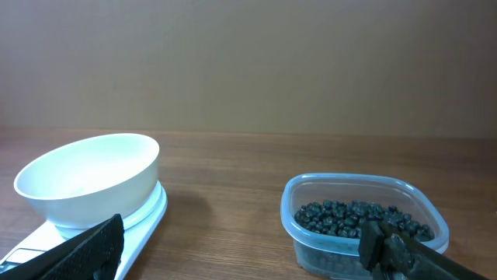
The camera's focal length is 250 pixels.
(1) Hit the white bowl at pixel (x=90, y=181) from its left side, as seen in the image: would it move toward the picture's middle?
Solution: Yes
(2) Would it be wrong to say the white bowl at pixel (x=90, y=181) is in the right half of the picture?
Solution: Yes
